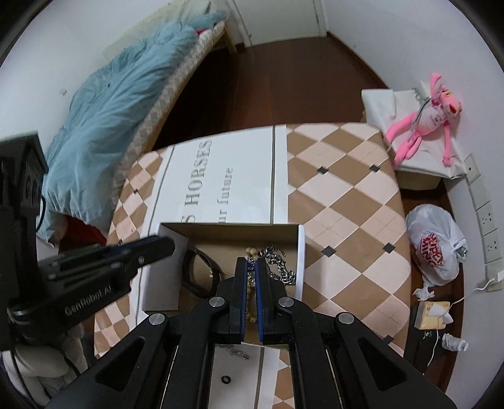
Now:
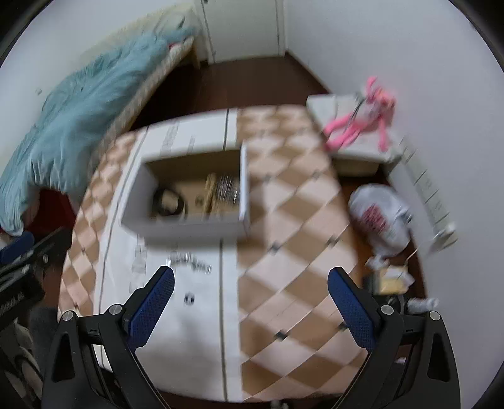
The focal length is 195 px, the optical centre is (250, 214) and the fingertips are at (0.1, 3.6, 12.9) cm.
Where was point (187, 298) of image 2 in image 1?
[224, 378]
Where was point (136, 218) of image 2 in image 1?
[160, 305]
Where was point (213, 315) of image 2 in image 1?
[249, 397]
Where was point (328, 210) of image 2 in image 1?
[393, 300]
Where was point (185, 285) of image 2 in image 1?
[222, 366]
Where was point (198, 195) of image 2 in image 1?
[237, 266]
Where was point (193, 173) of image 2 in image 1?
[230, 237]
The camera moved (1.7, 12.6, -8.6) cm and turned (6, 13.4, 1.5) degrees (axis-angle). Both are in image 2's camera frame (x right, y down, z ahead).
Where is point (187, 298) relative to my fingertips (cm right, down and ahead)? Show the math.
Same point in image 1: (224, 378)
Lens distortion: too large to triangulate
Depth by eye ~ 24.2 cm
Right of the camera ~ -8.7 cm
Down from the camera ~ 11.7 cm
From the fingertips = (right, down, depth) - fingertips = (-8.7, 11.7, 24.2) - (0.1, 3.6, 12.9) = (-8.8, 8.1, 11.3) cm
Would closing now pinch that exact spot? no
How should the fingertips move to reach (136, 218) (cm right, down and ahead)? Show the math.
Same point in image 1: (160, 305)
Lens distortion: too large to triangulate
Depth by eye ~ 26.4 cm
Right of the camera ~ -17.7 cm
Down from the camera ~ 0.7 cm
From the fingertips = (right, down, depth) - fingertips = (-17.7, 0.7, 26.4) - (0.1, 3.6, 12.9) = (-17.8, -2.9, 13.5) cm
Would closing now pinch that exact spot? no
